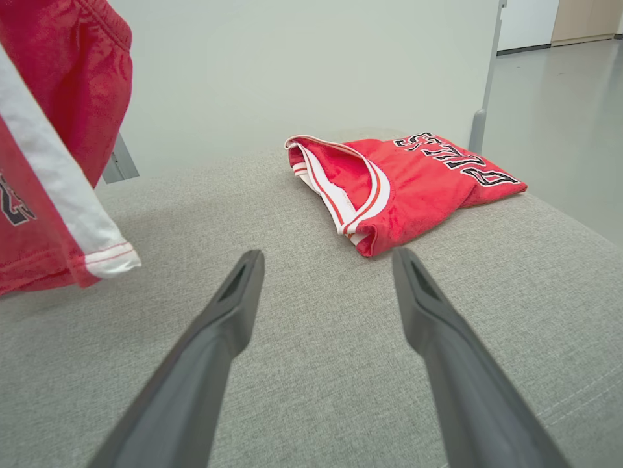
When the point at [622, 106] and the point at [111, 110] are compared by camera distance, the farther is the point at [622, 106].
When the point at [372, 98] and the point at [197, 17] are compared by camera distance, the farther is the point at [372, 98].
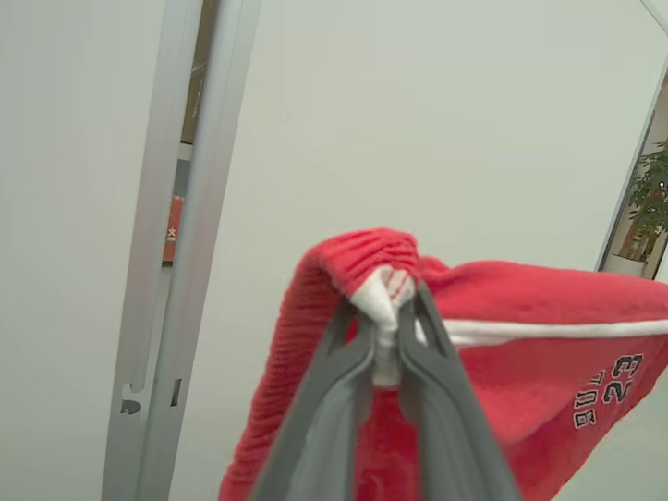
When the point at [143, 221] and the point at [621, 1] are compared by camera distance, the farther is the point at [621, 1].
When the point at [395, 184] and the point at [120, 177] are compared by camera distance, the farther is the point at [395, 184].
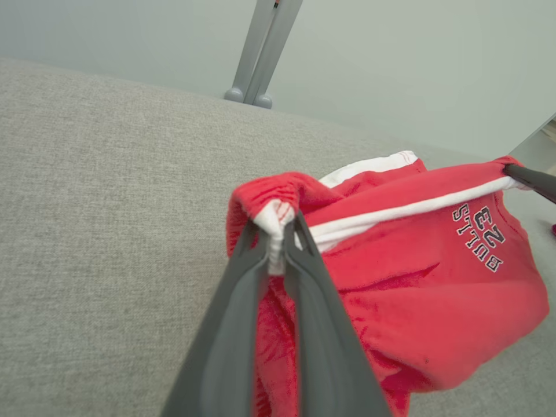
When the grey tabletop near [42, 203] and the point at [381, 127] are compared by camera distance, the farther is the point at [381, 127].
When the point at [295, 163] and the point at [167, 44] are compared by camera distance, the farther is the point at [167, 44].
